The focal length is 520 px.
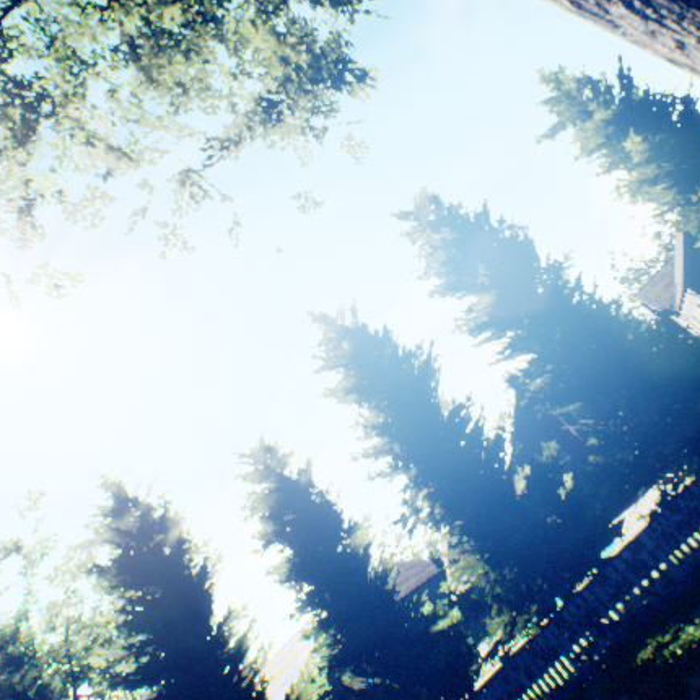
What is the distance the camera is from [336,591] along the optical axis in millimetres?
16777

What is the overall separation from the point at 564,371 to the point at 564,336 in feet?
3.05

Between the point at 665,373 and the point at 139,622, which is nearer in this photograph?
the point at 665,373

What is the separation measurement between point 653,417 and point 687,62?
38.6 feet

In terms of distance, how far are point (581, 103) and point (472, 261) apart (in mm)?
6488

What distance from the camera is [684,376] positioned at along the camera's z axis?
40.8 ft

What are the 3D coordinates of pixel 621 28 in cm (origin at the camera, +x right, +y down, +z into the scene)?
(132, -157, 224)

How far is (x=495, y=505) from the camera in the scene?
14553 millimetres

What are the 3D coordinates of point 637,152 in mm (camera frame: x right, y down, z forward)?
(8583, -5904, 14122)

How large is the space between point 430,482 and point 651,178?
1125cm

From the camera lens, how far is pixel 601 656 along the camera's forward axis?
11.3 meters

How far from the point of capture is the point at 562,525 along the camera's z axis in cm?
1537

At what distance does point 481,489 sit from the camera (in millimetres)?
14184

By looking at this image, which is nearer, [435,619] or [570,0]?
[570,0]

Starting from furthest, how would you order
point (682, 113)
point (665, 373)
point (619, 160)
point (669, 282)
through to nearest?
point (669, 282), point (619, 160), point (682, 113), point (665, 373)

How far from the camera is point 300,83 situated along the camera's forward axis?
26.1ft

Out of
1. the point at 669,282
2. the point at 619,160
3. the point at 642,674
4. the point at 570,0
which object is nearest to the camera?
the point at 570,0

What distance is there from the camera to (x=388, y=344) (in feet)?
57.3

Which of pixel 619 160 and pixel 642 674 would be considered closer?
pixel 642 674

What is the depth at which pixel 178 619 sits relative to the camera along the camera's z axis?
18257 mm

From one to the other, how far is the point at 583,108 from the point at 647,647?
553 inches

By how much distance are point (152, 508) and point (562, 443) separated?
3019 centimetres

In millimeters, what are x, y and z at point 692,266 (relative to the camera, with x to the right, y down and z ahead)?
(23692, -5820, 33276)
